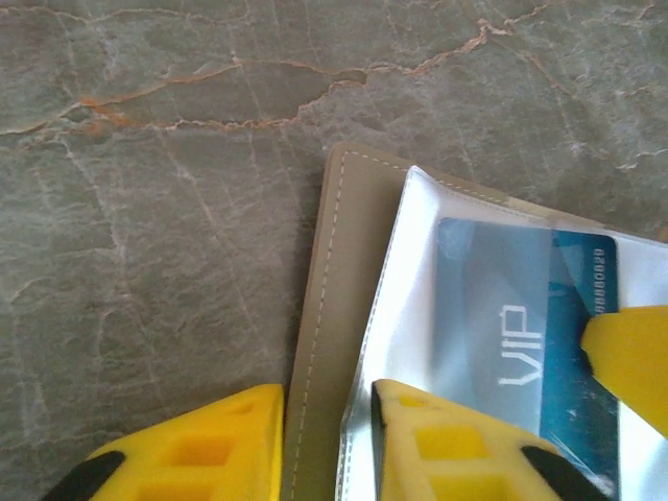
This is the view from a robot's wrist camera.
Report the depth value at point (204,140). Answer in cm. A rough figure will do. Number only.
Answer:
10
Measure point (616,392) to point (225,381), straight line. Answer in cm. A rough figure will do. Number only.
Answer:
9
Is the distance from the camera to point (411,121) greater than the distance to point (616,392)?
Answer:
Yes.
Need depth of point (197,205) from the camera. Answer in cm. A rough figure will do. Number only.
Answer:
9
